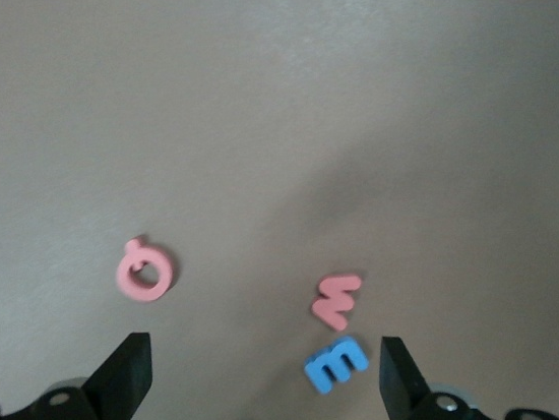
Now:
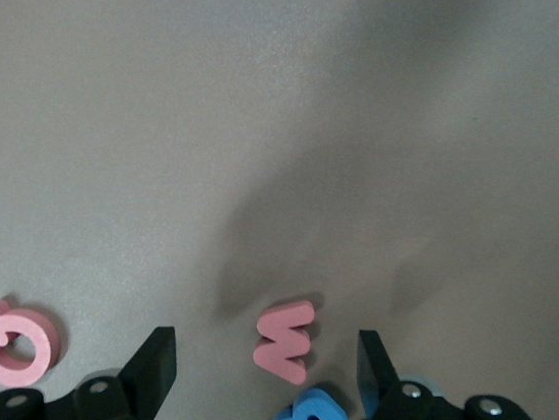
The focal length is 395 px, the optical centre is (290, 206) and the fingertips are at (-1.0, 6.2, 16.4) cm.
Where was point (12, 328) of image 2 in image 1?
[147, 258]
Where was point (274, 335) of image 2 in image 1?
[330, 293]
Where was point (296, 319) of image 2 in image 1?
[347, 285]
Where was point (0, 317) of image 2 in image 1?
[140, 249]
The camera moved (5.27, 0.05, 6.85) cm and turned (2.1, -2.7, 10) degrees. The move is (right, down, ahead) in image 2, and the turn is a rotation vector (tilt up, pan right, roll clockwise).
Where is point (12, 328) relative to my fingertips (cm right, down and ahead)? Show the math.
Match in image 1: (147, 258)
Lens distortion: small
Corrected for the turn = (147, 258) rotated by (-2.1, 2.7, -10) degrees = (179, 294)
Parallax in x = 179 - 12 = 167 px
Pixels from centre = 179 - 290 = -111 px
Depth = (focal length * move right - pixels from centre * move ahead) / parallax = (395 * 5.27 - (-111) * 6.85) / 167 = (2081.65 - (-760.35)) / 167 = 2842 / 167 = 17.0 cm
Right of the camera = (x - centre x) * depth / focal length = (12 - 290) * 17.0 / 395 = -12.0 cm
Down from the camera = (y - centre y) * depth / focal length = (328 - 206) * 17.0 / 395 = 5.3 cm
Offset = (right, down, depth) - fingertips = (-12.0, 5.3, 17.0) - (-1.0, 6.2, 16.4) = (-11.0, -0.9, 0.6) cm
Between the fingers? no
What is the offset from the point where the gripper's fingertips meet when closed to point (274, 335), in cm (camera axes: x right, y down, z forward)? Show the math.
Match in image 1: (330, 293)
Lens distortion: small
Corrected for the turn = (330, 293) rotated by (-2.1, 2.7, -10) degrees = (365, 299)
Parallax in x = 365 - 274 = 91 px
Pixels from centre = 365 - 290 = 75 px
Depth = (focal length * move right - pixels from centre * move ahead) / parallax = (395 * 5.27 - 75 * 6.85) / 91 = (2081.65 - 513.75) / 91 = 1567.9 / 91 = 17.2 cm
Right of the camera = (x - centre x) * depth / focal length = (274 - 290) * 17.2 / 395 = -0.7 cm
Down from the camera = (y - centre y) * depth / focal length = (335 - 206) * 17.2 / 395 = 5.6 cm
Offset = (right, down, depth) - fingertips = (-0.7, 5.6, 17.2) - (-1.0, 6.2, 16.4) = (0.3, -0.6, 0.8) cm
Between the fingers? maybe
